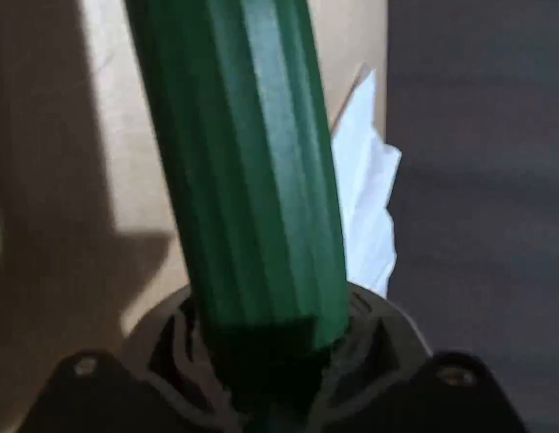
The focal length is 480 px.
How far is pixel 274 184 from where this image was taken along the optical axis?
0.244ft

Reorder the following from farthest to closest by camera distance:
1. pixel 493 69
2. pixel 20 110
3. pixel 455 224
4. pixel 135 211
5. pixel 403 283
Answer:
1. pixel 403 283
2. pixel 455 224
3. pixel 493 69
4. pixel 135 211
5. pixel 20 110

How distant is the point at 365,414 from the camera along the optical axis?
77 mm

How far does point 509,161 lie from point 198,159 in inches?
38.31

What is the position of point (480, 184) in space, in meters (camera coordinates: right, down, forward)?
(0.418, -0.059, 0.964)

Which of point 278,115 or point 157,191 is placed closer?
point 278,115

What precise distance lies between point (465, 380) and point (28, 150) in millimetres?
93

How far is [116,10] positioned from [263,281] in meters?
0.074

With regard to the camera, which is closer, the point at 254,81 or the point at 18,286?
the point at 254,81

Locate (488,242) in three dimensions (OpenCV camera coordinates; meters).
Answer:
(0.452, 0.063, 1.018)

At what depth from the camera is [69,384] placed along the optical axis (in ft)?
0.262

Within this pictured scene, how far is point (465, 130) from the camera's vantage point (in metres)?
0.925

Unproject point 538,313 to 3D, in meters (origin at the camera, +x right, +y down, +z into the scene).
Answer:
(0.582, 0.229, 1.050)

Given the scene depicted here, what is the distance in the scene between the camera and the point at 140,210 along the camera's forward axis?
0.128 m

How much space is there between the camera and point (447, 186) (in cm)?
99.4

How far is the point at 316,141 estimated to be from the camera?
0.253 feet

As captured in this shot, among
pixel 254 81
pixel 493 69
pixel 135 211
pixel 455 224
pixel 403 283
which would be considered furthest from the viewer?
pixel 403 283

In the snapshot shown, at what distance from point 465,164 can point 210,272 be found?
96.8 cm

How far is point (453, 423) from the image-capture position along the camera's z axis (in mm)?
73

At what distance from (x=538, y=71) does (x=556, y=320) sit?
0.569 meters

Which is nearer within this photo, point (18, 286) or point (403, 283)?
point (18, 286)

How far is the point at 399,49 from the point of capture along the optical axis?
2.949ft

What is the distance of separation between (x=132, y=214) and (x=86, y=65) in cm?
4.1
